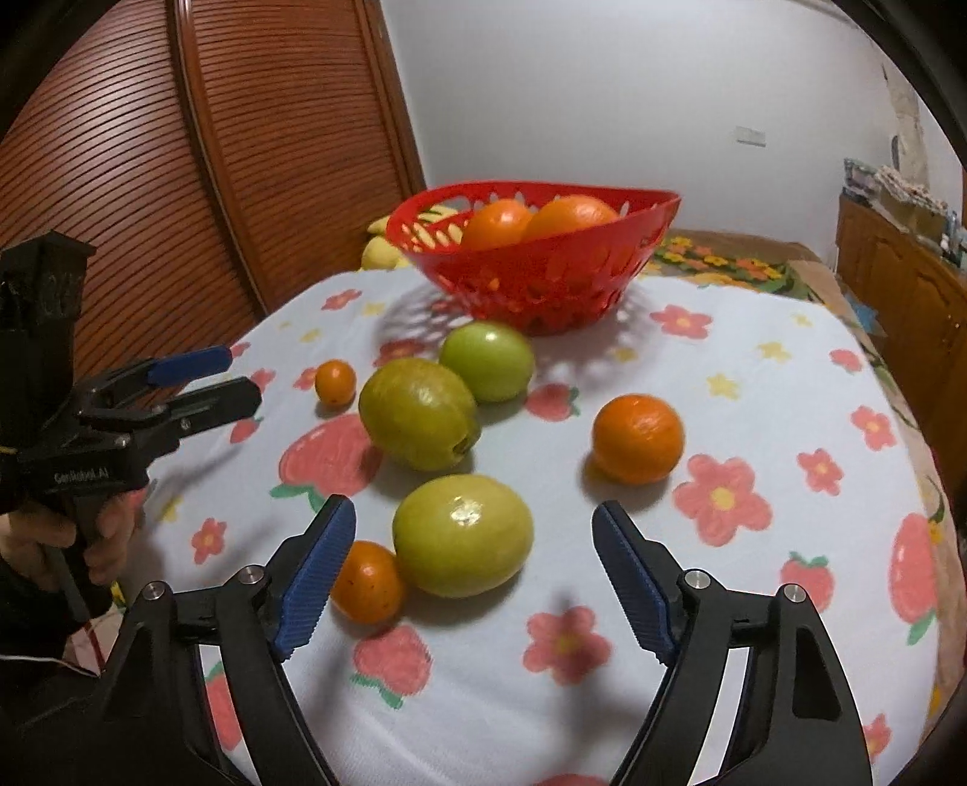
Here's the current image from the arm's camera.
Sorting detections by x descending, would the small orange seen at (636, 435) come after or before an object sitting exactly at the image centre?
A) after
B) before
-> B
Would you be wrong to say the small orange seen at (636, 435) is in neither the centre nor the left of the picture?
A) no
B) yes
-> A
